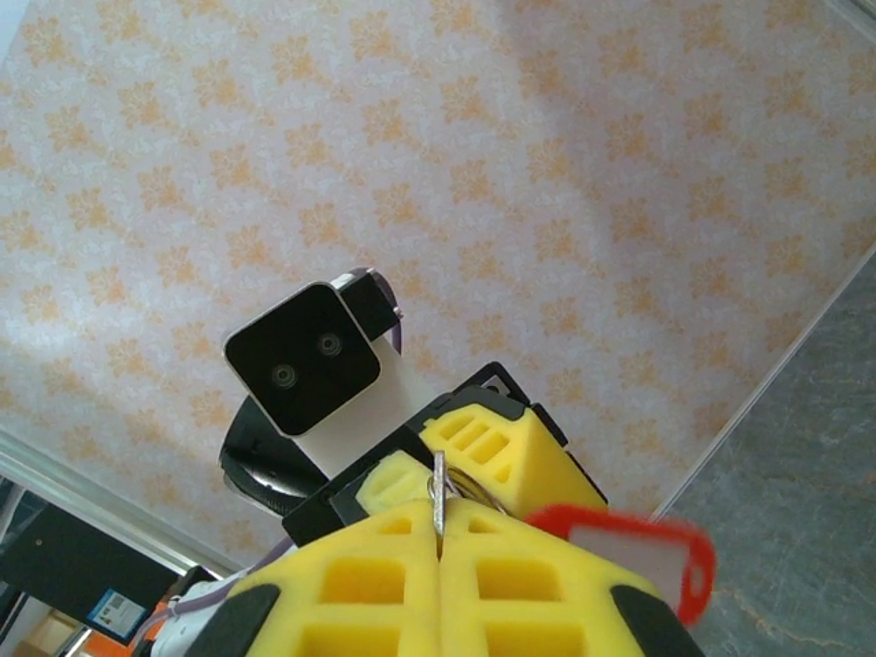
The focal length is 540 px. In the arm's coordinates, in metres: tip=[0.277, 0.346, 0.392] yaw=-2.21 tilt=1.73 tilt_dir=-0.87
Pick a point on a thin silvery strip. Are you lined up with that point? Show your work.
Thin silvery strip: pixel (438, 496)
Where the gripper would land if lowered vertically: below the image
Error right in the image ≈ 0.006 m
Error up in the image ≈ -0.005 m (measured parallel to the ground, though from here the point appears above the landing spot)
Image right, in the arm's axes = (cos(yaw), sin(yaw)) = (cos(-2.21), sin(-2.21)) = (-0.597, -0.803)
Image up, in the arm's axes = (-sin(yaw), cos(yaw)) = (0.803, -0.597)
Move = error right × image right + error up × image up = 0.006 × (-0.597, -0.803) + (-0.005) × (0.803, -0.597) = (-0.008, -0.002) m
New position = tip + move = (0.277, 0.346) + (-0.008, -0.002) = (0.269, 0.344) m
Length of the move = √((-0.008)² + (-0.002)²) = 0.008 m
Lined up (within 0.02 m)? 0.008 < 0.02, so yes
